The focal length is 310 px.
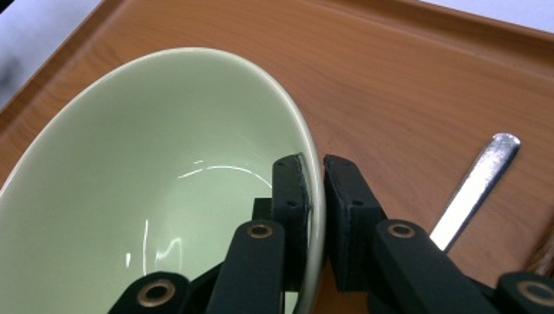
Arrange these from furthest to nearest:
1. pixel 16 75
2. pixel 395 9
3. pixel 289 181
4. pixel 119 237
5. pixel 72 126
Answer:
1. pixel 16 75
2. pixel 395 9
3. pixel 119 237
4. pixel 72 126
5. pixel 289 181

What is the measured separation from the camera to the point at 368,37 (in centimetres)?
16.2

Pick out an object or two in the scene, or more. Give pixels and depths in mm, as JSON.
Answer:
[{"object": "bowl", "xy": [146, 189], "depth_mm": 136}]

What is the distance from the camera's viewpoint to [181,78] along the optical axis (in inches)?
4.04

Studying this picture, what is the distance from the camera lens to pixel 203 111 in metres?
0.117

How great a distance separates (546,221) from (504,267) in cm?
2.2

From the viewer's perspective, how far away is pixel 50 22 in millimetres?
318

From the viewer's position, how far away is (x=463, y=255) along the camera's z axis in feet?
0.355

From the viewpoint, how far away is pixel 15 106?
0.259 m

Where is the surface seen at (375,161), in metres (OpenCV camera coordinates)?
(0.043, 0.002, 0.134)

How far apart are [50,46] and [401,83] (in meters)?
0.319

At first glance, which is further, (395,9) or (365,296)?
(395,9)

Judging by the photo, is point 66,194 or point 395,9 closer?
point 66,194

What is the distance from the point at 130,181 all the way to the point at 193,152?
2.8cm

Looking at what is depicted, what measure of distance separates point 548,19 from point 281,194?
149mm

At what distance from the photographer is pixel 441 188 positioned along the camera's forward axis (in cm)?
12.0

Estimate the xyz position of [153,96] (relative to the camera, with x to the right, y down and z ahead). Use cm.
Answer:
(-4.3, -2.1, 11.0)

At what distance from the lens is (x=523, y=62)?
0.416ft
